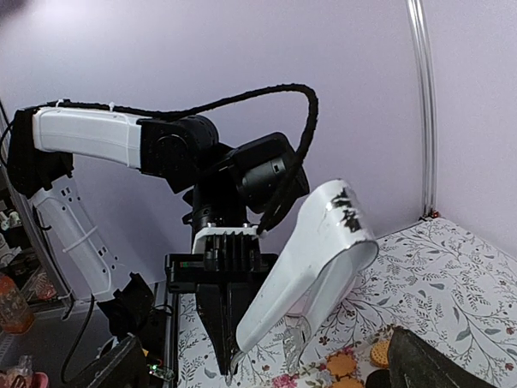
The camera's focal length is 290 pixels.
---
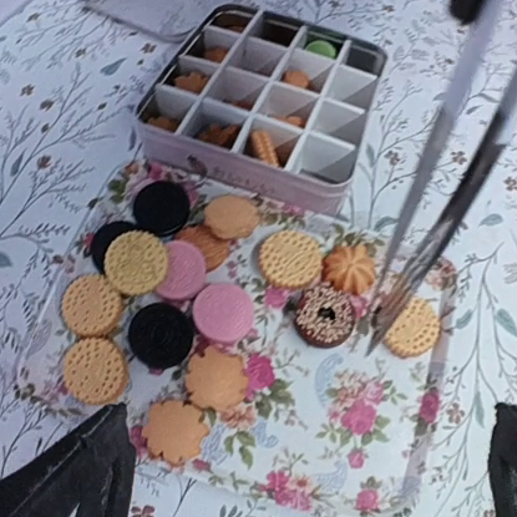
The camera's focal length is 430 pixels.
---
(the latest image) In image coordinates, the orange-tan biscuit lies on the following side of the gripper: left.
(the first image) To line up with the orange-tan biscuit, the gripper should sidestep right.
